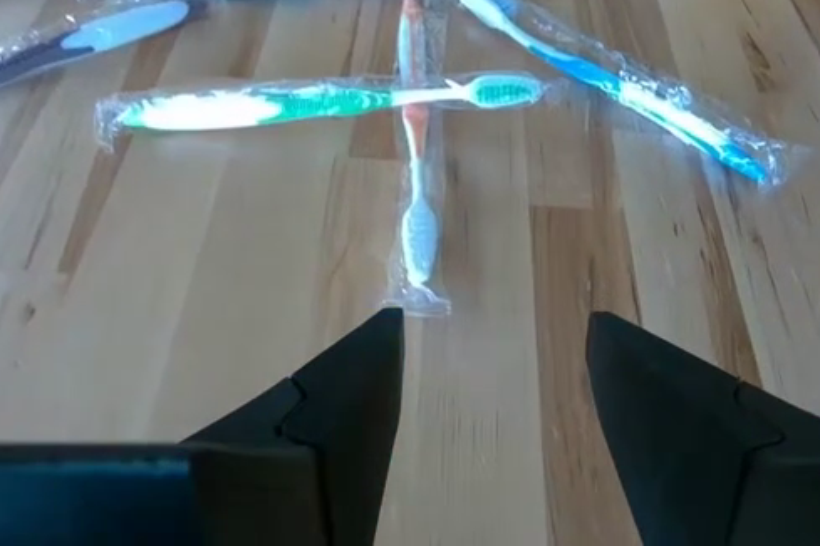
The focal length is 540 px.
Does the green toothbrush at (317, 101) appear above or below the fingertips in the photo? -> above
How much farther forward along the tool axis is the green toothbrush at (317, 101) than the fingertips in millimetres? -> 153 millimetres
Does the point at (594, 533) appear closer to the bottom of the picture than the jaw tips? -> yes
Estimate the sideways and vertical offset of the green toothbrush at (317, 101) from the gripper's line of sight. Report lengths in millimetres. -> 68 millimetres to the left / 35 millimetres up
